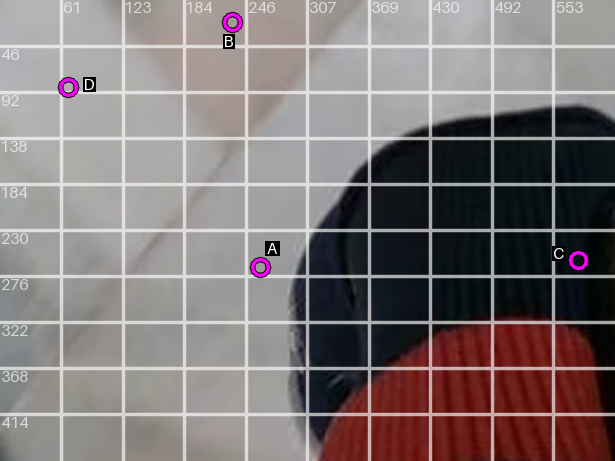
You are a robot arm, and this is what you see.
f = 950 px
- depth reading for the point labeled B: 682 mm
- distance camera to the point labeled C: 71 mm
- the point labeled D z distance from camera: 686 mm
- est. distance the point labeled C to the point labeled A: 582 mm
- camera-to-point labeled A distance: 651 mm
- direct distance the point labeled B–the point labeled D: 125 mm
